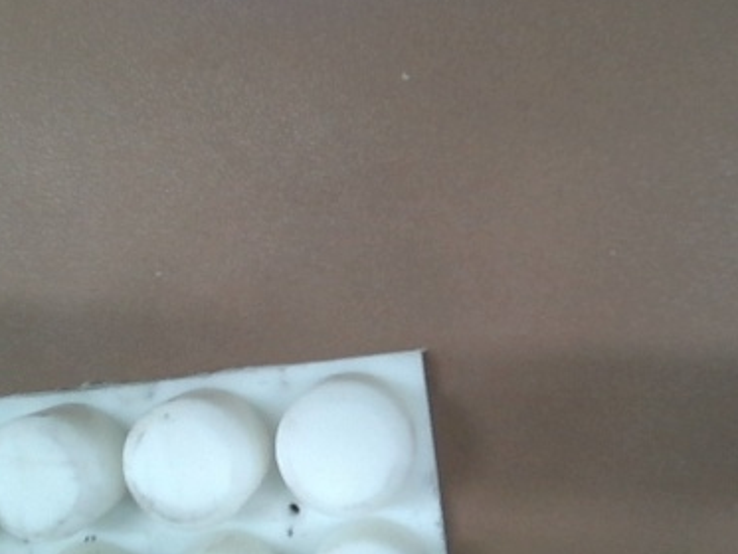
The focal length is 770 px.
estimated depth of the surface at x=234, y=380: 163 mm
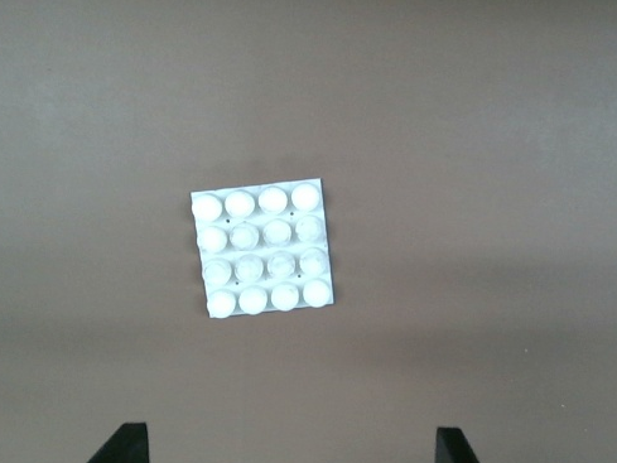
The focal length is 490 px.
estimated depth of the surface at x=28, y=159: 484 mm
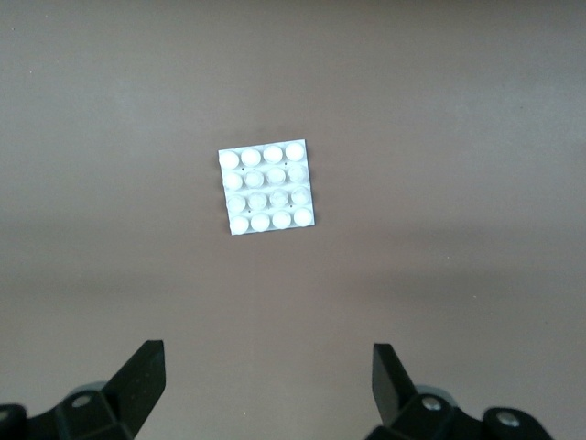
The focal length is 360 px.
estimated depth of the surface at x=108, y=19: 491 mm
